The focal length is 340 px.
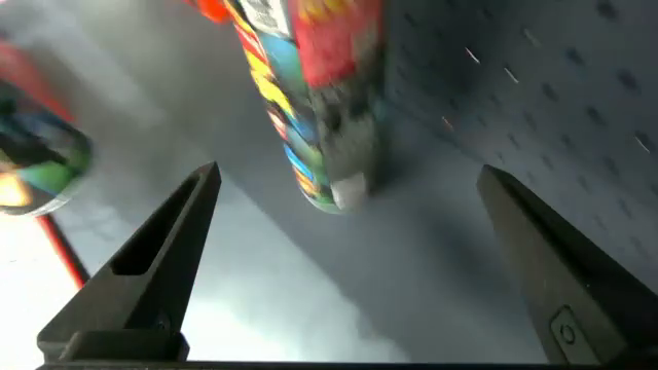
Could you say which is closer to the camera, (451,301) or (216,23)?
(451,301)

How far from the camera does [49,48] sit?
395 millimetres

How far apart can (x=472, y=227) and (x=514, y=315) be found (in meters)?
0.07

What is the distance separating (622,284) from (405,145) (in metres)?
0.23

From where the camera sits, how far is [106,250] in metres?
0.27

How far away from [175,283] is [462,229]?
0.22 meters

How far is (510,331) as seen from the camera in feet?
0.73

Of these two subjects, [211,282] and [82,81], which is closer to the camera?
[211,282]

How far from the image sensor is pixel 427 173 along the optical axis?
0.28 metres

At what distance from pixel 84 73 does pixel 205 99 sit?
155 millimetres

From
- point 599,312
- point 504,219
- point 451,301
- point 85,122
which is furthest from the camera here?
point 85,122

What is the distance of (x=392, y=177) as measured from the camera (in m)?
0.28

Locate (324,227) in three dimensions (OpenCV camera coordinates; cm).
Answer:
(-0.2, 3.5, 26.6)

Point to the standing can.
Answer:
(320, 103)

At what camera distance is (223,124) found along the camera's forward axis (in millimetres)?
320

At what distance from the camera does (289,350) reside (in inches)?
9.01

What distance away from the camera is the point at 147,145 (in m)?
0.32

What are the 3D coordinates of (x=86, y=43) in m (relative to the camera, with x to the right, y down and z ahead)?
(-0.280, -0.162, 0.390)
